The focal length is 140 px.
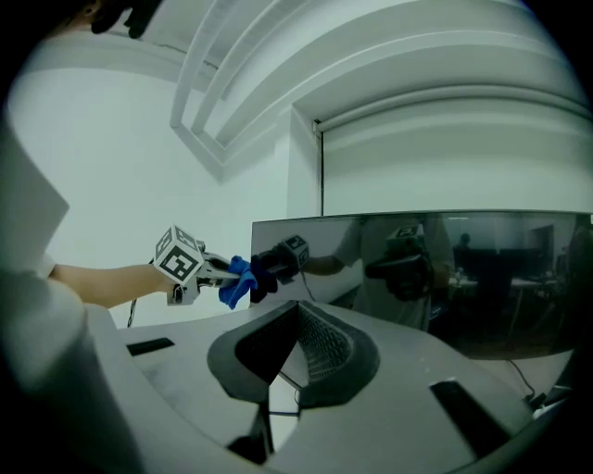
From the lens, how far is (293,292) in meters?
0.235

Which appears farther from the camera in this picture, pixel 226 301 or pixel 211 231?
pixel 211 231

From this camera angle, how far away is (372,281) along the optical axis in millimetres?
150

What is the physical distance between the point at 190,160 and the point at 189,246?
1102mm

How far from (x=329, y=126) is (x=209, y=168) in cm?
98.2

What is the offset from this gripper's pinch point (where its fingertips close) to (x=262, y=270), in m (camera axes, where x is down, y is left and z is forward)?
(0.032, 0.071, 0.196)

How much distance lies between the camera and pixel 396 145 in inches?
17.05

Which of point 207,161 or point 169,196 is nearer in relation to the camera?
point 169,196

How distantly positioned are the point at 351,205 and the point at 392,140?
32.6 cm

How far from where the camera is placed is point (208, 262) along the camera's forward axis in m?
0.296

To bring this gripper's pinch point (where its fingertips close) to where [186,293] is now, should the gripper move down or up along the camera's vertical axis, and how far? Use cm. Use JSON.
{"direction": "down", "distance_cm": 7.8}

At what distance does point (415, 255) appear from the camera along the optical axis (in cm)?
12.1

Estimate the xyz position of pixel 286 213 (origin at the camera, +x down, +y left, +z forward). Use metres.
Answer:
(-0.073, 0.041, 0.521)

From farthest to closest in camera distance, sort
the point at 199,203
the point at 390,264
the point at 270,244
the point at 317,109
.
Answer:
the point at 199,203, the point at 317,109, the point at 270,244, the point at 390,264

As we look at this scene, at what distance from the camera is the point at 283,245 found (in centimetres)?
25.8

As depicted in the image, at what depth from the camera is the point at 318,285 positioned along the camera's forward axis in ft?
0.664

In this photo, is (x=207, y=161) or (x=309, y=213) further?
(x=207, y=161)

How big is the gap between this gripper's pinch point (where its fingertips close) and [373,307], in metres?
0.112

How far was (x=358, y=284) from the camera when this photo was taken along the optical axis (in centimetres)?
16.2

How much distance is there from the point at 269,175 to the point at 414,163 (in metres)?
0.611

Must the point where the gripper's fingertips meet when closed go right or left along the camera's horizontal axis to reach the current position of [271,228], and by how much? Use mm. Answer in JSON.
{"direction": "left", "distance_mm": 50}

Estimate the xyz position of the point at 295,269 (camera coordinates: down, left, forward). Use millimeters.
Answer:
(63, 5, 232)

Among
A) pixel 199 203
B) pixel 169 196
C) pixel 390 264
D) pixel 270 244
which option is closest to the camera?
pixel 390 264

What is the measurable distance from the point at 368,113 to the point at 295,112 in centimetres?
34.3

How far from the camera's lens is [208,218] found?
3.291ft

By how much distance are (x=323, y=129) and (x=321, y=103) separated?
140 mm

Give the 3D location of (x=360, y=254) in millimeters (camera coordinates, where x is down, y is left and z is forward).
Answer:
(26, -78, 163)
